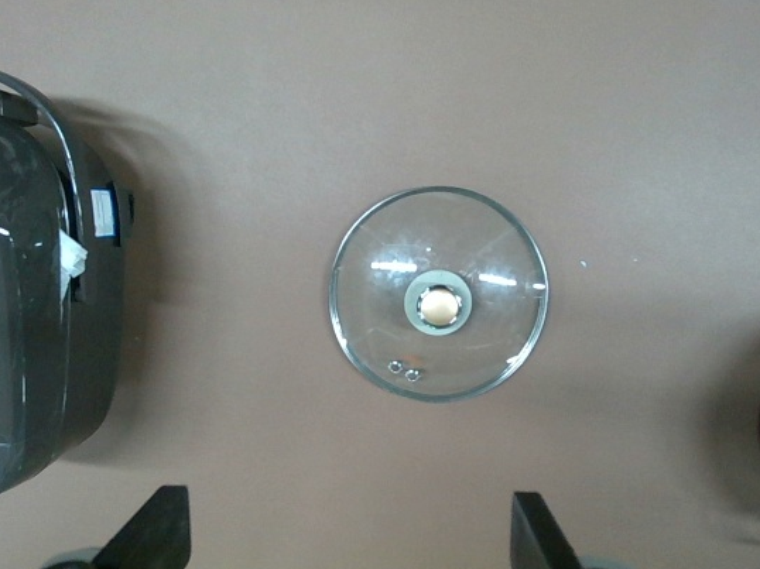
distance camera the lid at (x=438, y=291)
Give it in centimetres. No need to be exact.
56
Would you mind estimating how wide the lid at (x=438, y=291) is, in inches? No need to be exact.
9
